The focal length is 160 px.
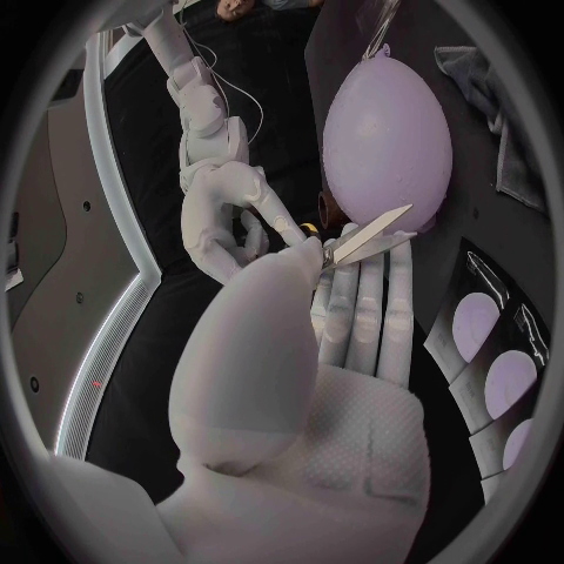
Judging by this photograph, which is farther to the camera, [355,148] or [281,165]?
[281,165]

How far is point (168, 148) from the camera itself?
0.914m

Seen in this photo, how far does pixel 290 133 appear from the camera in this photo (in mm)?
1026

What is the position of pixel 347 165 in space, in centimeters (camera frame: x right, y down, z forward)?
(6.2, -9.2, 13.4)

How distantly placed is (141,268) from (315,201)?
1713mm

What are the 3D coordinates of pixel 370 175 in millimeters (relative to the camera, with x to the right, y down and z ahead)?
(80, -79, 122)

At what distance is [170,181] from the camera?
1047 mm

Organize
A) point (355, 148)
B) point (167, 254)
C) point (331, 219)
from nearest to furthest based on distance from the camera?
point (355, 148) → point (331, 219) → point (167, 254)

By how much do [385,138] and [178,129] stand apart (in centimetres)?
147.2

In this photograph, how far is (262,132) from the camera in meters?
0.999

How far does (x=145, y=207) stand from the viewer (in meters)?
1.080

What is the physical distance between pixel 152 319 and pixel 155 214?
757 millimetres

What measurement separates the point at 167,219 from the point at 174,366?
1068mm

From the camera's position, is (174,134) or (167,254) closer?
(174,134)

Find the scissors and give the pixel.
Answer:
(367,234)

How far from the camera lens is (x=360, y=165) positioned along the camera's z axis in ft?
0.405

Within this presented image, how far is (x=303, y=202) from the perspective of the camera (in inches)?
52.04

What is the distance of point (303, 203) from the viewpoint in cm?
133.0
